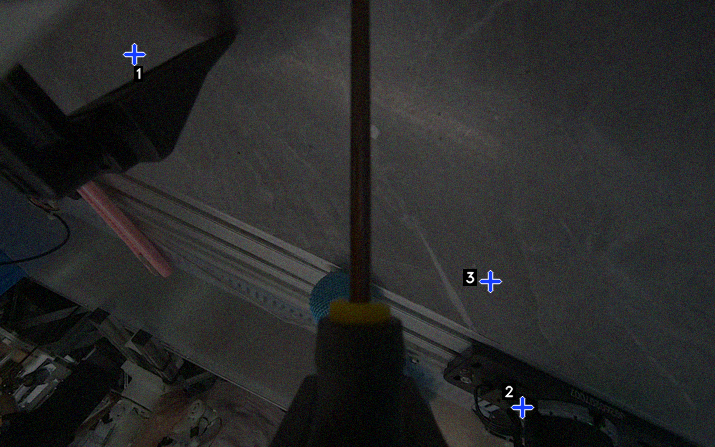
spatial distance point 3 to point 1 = 255 mm
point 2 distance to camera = 265 mm
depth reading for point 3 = 199 mm
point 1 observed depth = 177 mm
